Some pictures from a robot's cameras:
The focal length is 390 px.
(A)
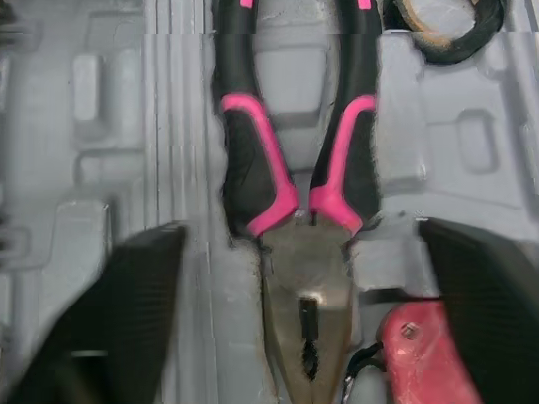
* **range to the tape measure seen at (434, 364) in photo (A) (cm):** 11.2
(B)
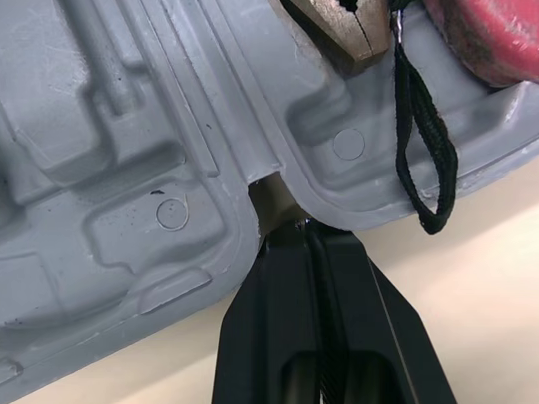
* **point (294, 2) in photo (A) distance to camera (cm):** 15.2
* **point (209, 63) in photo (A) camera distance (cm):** 13.1
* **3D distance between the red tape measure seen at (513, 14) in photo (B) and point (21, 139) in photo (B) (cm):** 10.8
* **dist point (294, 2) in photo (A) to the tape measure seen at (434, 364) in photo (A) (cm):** 13.5
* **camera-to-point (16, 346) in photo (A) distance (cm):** 12.0
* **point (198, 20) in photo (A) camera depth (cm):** 13.4
